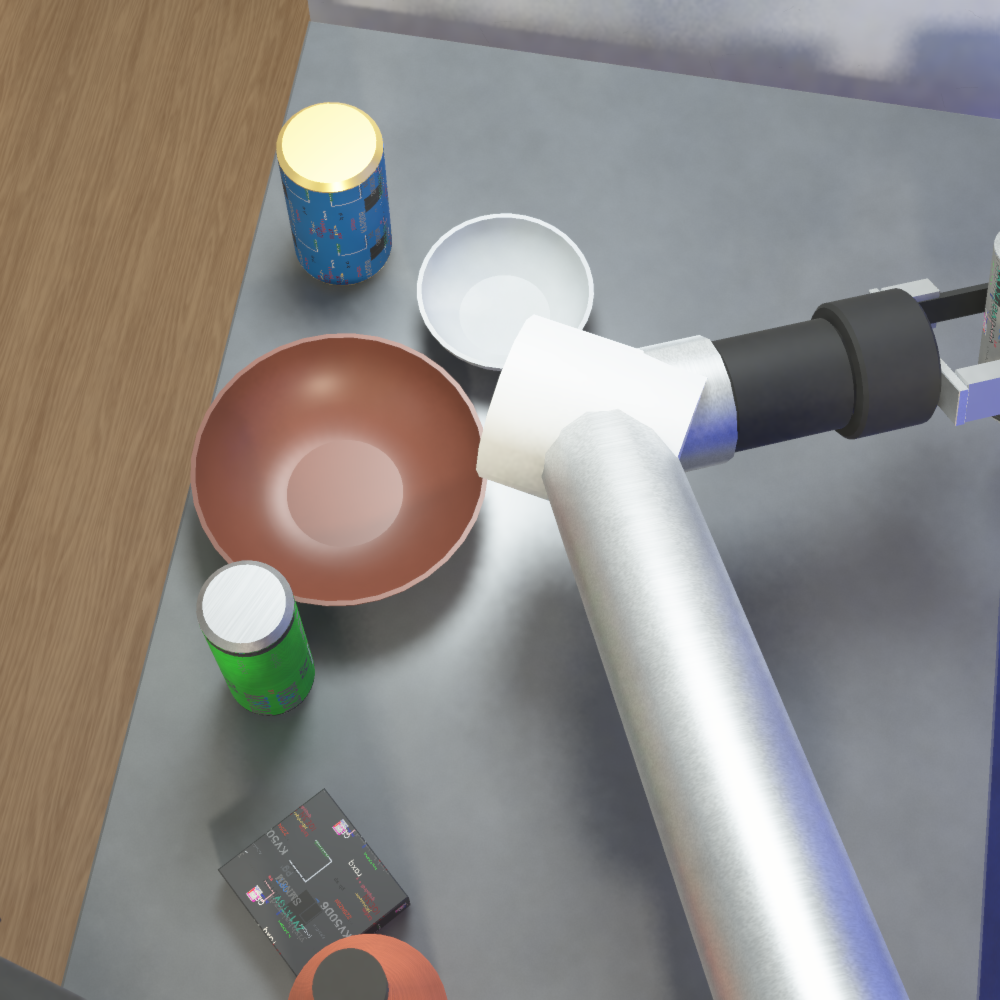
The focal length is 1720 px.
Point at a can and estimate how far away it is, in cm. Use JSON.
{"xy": [256, 637], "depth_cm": 92.3}
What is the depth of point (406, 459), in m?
1.10
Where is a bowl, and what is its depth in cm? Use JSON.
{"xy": [500, 285], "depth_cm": 115.6}
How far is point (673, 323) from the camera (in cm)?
115.1
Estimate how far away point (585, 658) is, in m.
1.06
